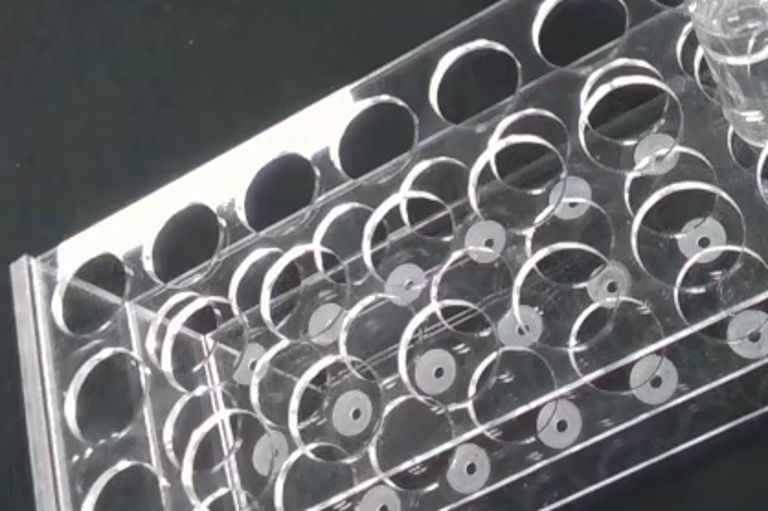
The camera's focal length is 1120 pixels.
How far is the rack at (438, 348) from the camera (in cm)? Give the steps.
Physical size ≈ 10.2 cm
Opposite edges: (465, 24), (696, 442)
Apparent size = √((696 − 465)² + (442 − 24)²) = 478 px
Depth = focal length × physical size / apparent size = 1120 × 10.2 / 478 = 23.9 cm
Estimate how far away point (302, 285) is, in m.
0.276
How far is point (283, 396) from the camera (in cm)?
26.9
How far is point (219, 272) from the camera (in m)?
0.269
